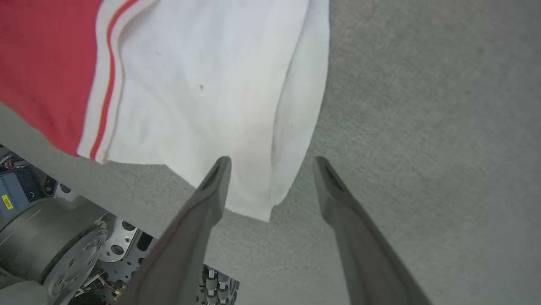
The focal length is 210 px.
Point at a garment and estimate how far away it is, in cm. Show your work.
Position in the image: (214, 94)
Opposite edges: (96, 40), (316, 118)
Apparent size = √((316 − 96)² + (118 − 40)²) = 233 px
Physical size ≈ 12.9 cm
Depth = focal length × physical size ÷ apparent size = 210 × 12.9 ÷ 233 = 11.6 cm
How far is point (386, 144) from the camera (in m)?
0.12
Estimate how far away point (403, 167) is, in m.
0.12
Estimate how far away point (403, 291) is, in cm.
5.1
